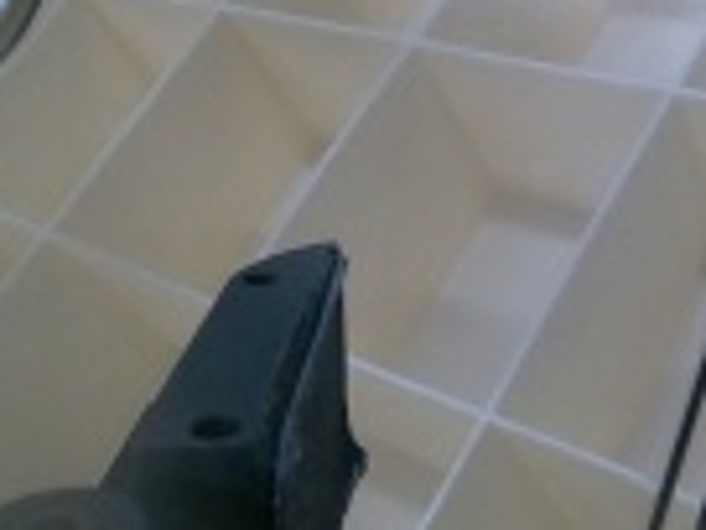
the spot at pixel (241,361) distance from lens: 8 centimeters
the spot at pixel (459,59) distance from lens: 21 centimeters
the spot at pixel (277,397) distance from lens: 8 centimeters
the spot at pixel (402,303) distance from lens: 23 centimeters
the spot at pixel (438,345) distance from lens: 23 centimeters
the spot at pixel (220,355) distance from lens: 9 centimeters
